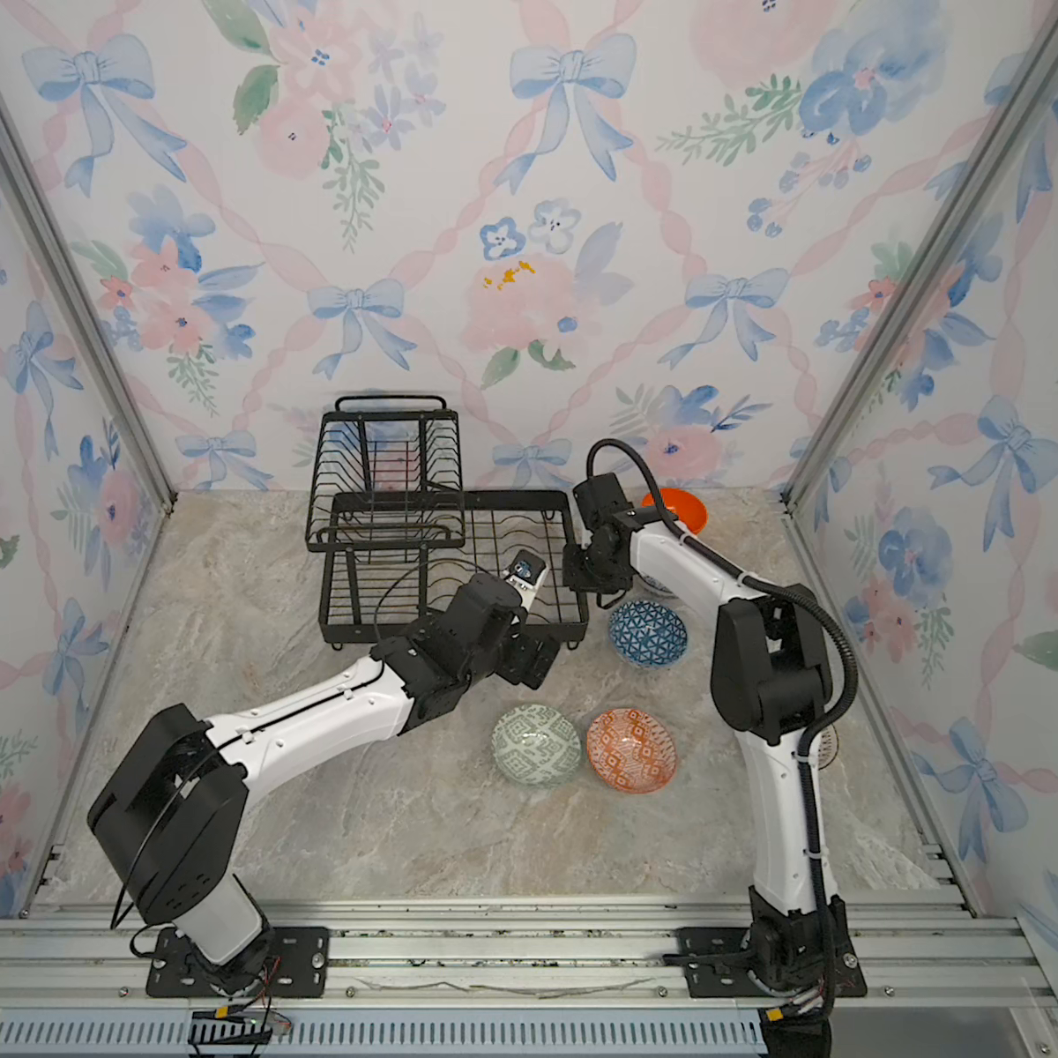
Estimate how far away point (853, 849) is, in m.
0.84
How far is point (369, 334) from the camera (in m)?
1.01
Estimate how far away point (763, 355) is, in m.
1.04
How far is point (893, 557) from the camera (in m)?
1.00
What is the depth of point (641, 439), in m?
1.17
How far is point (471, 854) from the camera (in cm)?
83.4
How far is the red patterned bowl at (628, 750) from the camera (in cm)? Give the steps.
Endpoints: (600, 778), (657, 722)
Physical size ≈ 10.8 cm
Size in the image = √((657 - 600)² + (778 - 722)²) = 80 px
Focal length ≈ 660 px
Depth = focal length × physical size / size in the image = 660 × 10.8 / 80 = 89.1 cm
